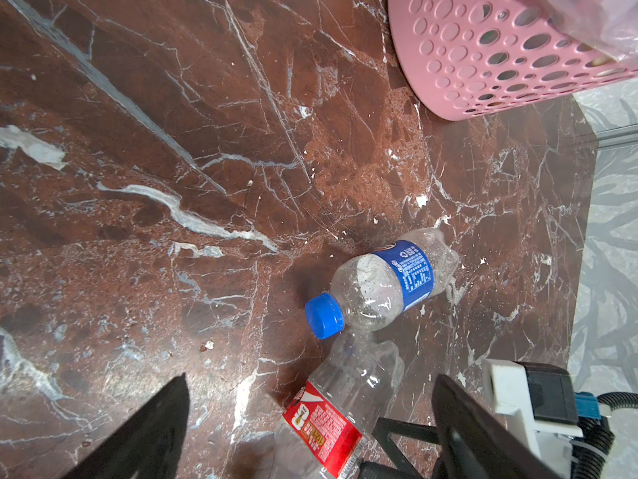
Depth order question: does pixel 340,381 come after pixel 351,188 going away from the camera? no
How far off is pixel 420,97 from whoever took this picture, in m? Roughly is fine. 0.31 m from the camera.
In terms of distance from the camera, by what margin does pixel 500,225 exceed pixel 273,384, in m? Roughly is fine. 0.20 m behind.
